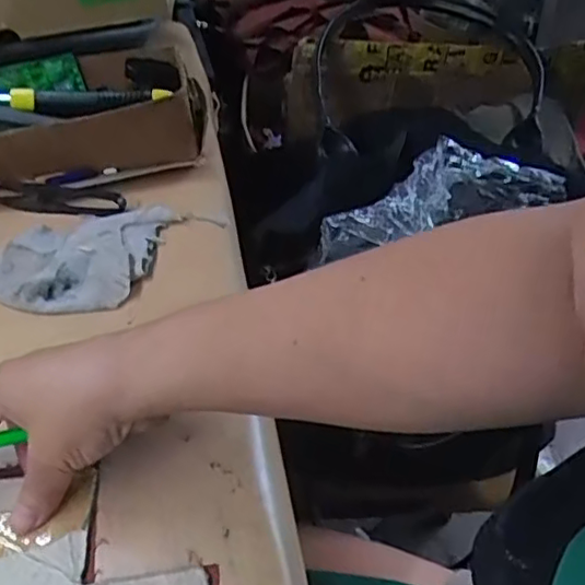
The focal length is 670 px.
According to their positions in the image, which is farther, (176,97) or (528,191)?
(528,191)

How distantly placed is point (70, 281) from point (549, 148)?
55.8 centimetres

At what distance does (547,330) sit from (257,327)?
112mm

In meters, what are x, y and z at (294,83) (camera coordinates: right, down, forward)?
(0.002, -0.226, 0.722)

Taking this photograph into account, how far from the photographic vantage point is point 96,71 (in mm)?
550

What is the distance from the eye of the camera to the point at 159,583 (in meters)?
0.29

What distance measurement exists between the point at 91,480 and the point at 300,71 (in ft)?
1.67

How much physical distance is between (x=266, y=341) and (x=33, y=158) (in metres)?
0.33

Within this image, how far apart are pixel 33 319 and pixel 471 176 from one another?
15.80 inches

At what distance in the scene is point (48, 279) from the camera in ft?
1.38

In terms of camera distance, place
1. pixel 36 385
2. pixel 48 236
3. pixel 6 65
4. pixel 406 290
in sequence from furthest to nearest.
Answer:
pixel 6 65 > pixel 48 236 > pixel 36 385 > pixel 406 290

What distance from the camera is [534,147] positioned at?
63.3cm

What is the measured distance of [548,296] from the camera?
0.25 meters

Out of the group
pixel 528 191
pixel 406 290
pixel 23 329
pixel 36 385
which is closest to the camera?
pixel 406 290

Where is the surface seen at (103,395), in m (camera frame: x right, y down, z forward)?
(-0.081, 0.044, 0.283)

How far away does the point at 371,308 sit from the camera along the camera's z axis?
0.865 ft

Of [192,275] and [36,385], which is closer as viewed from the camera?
[36,385]

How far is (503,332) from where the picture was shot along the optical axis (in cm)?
25.2

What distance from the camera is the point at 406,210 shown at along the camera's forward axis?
59.0 cm

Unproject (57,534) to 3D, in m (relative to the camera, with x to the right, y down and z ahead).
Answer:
(-0.112, 0.115, 0.315)

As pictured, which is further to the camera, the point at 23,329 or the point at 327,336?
the point at 23,329

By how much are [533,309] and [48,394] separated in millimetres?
204

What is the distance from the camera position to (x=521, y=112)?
71.3 centimetres
